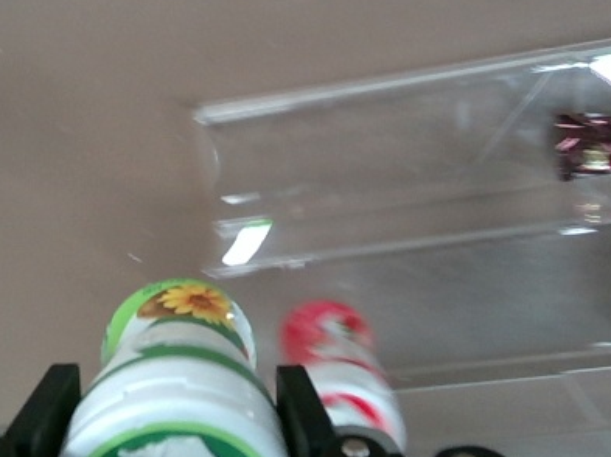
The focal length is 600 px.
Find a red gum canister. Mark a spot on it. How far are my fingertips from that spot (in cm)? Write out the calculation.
Where the fingertips would meet: at (181, 385), depth ≈ 15.5 cm
Red gum canister: at (327, 338), depth ≈ 30.5 cm
Forward = object depth − fingertip depth = 30.5 − 15.5 = 15.0 cm
Right of the fingertips ≈ 6.5 cm
Down from the fingertips ≈ 2.7 cm
Straight-line distance = √(forward² + right² + down²) = √(15.0² + 6.5² + 2.7²) = 16.6 cm
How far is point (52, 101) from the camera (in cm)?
41.7
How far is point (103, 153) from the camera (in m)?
0.423
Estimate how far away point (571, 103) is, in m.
0.382
